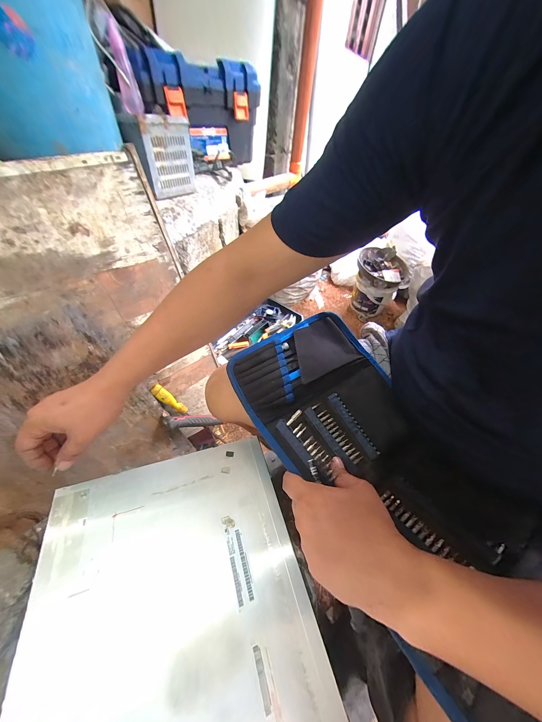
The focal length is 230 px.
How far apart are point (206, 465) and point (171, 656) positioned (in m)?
0.180

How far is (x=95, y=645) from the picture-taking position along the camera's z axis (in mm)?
228

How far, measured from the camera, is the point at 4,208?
0.372m

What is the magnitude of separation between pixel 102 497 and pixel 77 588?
88 mm

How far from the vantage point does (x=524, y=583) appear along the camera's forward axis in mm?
173

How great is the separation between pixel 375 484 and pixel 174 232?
72.6cm

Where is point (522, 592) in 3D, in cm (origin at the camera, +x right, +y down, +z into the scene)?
(17.6, 16.3, 16.4)

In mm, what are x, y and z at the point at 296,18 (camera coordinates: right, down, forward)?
(130, -1728, 1173)

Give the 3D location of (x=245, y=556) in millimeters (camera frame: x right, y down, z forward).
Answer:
(-31, 235, 280)

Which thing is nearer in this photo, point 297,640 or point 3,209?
point 297,640

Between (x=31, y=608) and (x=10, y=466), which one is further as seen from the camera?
(x=10, y=466)

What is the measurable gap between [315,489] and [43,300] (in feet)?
1.815

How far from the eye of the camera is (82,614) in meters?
0.240

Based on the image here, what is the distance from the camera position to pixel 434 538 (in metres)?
0.244

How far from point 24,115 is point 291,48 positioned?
1576 millimetres

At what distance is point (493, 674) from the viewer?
0.142 m

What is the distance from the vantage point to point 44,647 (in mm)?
221

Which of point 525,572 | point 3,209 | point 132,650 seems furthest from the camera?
point 3,209

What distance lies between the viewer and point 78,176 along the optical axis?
0.403 m

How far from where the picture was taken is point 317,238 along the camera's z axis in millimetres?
223

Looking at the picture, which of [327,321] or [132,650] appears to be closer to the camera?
[132,650]

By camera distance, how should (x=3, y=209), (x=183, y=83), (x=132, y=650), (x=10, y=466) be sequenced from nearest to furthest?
1. (x=132, y=650)
2. (x=3, y=209)
3. (x=10, y=466)
4. (x=183, y=83)

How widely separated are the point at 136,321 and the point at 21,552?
15.61 inches
